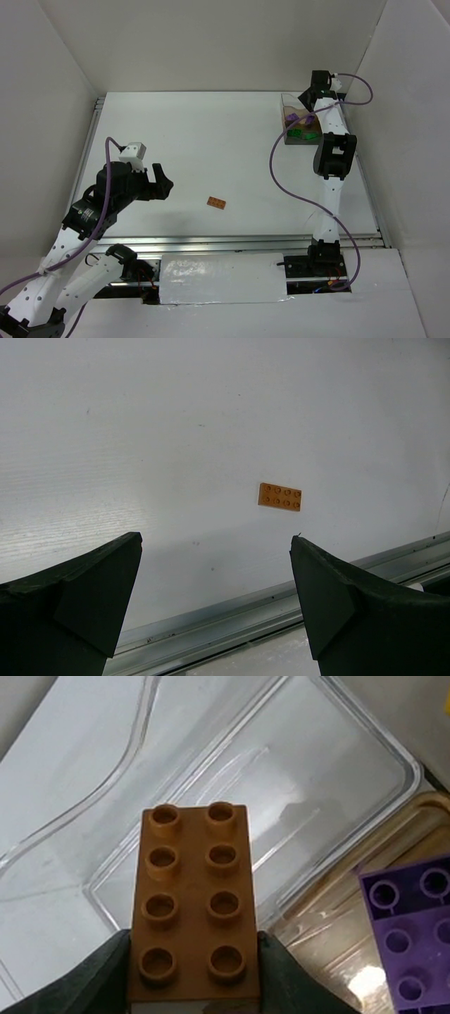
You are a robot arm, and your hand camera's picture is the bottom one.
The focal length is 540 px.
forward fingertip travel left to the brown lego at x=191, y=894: 0.9 centimetres.
